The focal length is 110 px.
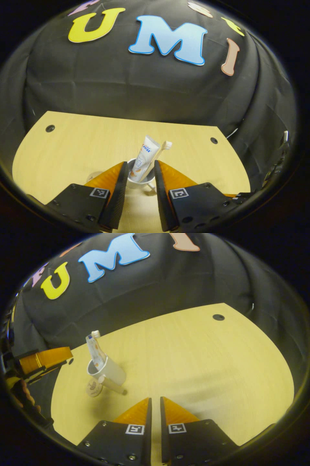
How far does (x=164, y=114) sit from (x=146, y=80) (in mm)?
267

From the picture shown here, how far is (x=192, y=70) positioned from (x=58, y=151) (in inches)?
31.54

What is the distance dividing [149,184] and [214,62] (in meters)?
0.736

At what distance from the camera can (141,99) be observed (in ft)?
1.880

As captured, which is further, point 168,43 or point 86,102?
point 86,102

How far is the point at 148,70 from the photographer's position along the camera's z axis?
48.5 cm

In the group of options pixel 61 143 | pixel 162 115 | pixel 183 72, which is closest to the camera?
pixel 61 143

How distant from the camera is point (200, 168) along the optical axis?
14.64 inches

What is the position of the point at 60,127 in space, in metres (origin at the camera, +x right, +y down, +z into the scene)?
(-0.477, 0.064, 0.358)

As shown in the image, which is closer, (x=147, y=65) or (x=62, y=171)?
(x=62, y=171)

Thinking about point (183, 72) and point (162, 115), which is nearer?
point (183, 72)

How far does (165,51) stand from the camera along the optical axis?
1.417ft

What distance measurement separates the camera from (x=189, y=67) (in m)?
0.496

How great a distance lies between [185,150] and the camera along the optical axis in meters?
0.450

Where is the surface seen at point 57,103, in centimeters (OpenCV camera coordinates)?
(-66.8, -11.1, 47.2)

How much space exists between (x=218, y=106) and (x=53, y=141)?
104.3cm

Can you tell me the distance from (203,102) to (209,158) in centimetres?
40.6

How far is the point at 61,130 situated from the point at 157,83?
583 millimetres

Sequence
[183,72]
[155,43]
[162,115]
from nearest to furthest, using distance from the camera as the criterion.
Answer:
1. [155,43]
2. [183,72]
3. [162,115]

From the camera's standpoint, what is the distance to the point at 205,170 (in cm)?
36.3

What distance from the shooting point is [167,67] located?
48.9 cm

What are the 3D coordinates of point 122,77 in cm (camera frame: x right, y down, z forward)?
(-16.1, -23.5, 48.6)

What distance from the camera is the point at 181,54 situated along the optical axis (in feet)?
1.451
